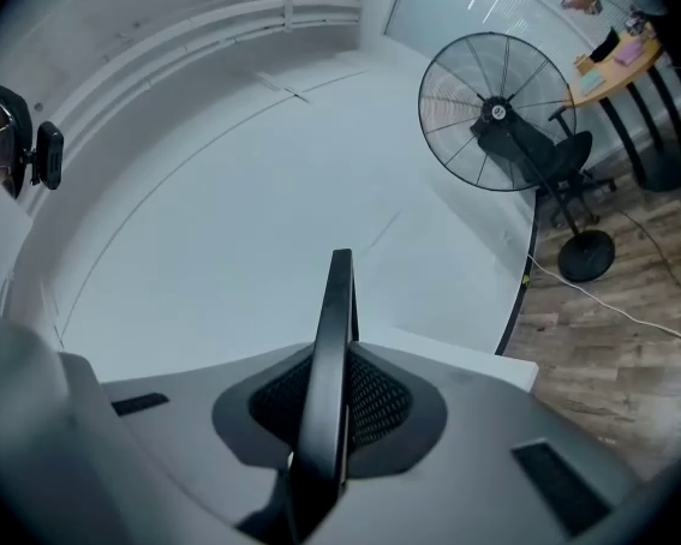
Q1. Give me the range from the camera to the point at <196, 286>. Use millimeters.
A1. 692 mm.

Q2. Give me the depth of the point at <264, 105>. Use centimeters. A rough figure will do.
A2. 91 cm.

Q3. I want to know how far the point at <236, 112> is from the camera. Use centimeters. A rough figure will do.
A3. 88 cm.

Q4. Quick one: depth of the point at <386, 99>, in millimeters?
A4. 1107 mm.

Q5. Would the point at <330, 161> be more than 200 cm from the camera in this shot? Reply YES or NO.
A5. NO.

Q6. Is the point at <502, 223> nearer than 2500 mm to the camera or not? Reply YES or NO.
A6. YES.

